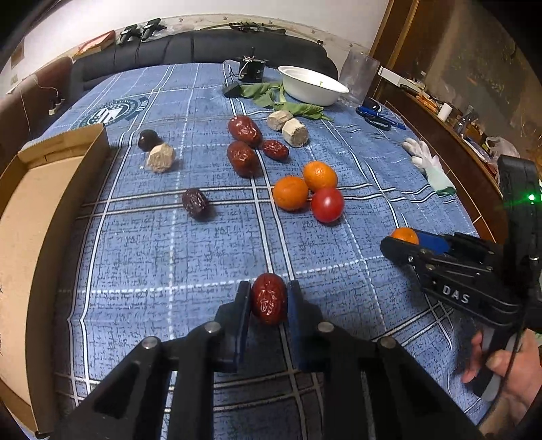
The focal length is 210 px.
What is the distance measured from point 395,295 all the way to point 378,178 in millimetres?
156

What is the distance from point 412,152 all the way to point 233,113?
338mm

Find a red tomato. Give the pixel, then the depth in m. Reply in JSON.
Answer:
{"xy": [328, 203], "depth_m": 0.163}

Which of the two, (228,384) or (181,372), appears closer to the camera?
(181,372)

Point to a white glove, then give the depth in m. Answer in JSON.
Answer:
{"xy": [430, 166], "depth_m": 0.276}

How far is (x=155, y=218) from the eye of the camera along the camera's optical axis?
14.9cm

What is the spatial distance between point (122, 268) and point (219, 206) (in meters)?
0.093

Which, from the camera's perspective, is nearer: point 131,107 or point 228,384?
point 228,384

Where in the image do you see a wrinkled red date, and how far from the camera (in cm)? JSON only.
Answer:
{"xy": [269, 298], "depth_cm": 11.1}

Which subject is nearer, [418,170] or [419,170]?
[418,170]

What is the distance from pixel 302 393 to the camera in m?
0.100

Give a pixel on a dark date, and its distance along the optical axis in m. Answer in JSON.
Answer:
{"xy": [194, 202], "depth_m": 0.147}

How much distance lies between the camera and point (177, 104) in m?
0.263

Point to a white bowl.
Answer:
(313, 84)

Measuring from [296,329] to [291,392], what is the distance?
0.194ft

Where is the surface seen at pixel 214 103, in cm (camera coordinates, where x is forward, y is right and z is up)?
(27.6, -8.4, 20.5)

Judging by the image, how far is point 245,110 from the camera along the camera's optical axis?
0.900ft

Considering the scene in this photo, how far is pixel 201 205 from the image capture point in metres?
0.148

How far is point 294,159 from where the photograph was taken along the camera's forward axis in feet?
0.732

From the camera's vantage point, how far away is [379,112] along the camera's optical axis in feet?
1.407

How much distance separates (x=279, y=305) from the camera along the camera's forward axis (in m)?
0.110

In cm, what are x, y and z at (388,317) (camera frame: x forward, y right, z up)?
(13.9, 9.8, -6.9)

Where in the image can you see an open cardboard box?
(30, 217)
